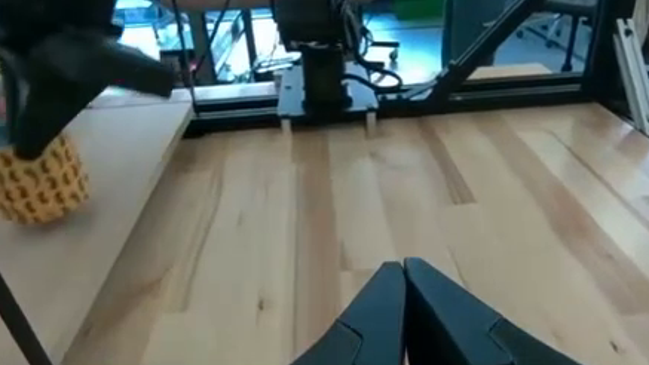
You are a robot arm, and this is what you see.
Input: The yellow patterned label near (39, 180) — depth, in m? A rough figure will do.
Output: 0.35 meters
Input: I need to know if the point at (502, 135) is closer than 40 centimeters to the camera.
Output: no
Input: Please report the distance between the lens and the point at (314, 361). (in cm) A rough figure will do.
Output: 6 centimeters
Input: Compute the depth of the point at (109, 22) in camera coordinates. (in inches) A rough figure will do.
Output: 12 inches
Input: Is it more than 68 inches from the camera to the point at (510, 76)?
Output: no
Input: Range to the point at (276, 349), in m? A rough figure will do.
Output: 0.31 meters
